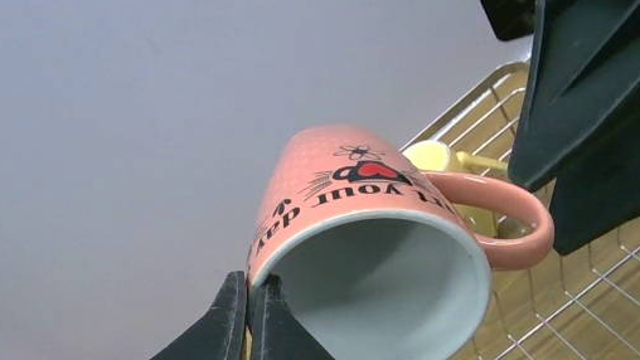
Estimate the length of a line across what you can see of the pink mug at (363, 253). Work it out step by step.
True size ≈ 6.9 cm
Edge pixels: (260, 215), (489, 300)
Size in the image = √((489 - 260)² + (300 - 215)²) = 244 px
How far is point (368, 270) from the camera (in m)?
0.174
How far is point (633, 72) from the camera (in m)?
0.162
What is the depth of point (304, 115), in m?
0.573
